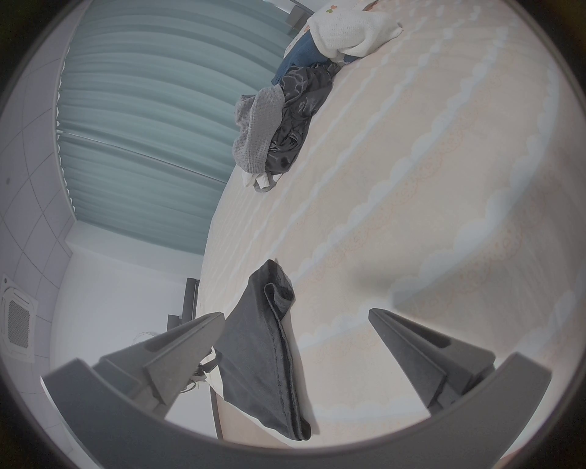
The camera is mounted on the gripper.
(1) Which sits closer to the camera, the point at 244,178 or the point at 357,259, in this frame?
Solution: The point at 357,259.
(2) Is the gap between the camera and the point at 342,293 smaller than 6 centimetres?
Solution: No.
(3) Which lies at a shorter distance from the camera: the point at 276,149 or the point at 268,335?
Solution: The point at 268,335.
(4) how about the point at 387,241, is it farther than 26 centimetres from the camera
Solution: No.
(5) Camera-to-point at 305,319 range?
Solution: 16 centimetres.
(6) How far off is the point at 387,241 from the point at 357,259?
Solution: 3 centimetres.
